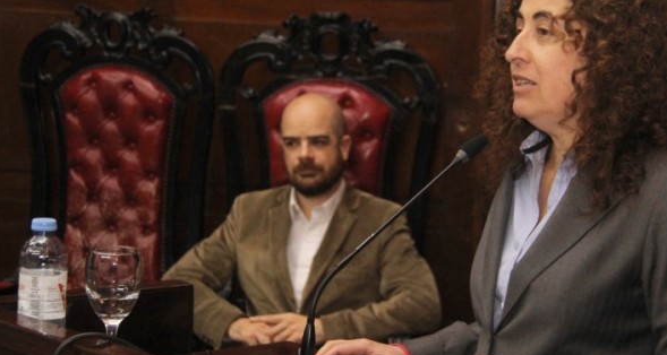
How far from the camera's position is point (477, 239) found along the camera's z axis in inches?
155

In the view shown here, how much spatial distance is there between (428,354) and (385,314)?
1.12 meters

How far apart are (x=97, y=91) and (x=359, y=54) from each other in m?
0.90

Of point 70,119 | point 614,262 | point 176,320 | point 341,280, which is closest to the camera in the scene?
point 614,262

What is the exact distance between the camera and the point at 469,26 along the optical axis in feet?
13.0

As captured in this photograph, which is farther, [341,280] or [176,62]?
[176,62]

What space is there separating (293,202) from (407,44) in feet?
2.37

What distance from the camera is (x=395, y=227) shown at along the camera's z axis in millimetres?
3505

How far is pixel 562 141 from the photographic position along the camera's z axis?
2.22 m

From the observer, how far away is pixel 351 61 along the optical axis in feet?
13.2

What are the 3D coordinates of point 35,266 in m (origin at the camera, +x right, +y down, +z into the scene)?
(-0.55, 0.16, 2.22)

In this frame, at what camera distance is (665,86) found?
2128 mm

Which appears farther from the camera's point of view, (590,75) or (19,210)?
(19,210)

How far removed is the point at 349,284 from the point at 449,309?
2.36ft

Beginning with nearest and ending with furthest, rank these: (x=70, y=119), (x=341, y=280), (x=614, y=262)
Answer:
(x=614, y=262) < (x=341, y=280) < (x=70, y=119)

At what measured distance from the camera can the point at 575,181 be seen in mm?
2103

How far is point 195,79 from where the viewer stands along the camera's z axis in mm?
4106

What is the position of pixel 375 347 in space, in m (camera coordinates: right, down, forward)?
(0.07, 0.30, 2.11)

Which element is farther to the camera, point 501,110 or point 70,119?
point 70,119

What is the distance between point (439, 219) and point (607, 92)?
197 cm

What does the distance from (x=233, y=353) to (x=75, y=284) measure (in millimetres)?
1875

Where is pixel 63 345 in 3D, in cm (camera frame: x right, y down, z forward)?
(-40, 25, 178)

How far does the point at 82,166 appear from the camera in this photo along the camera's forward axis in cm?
408
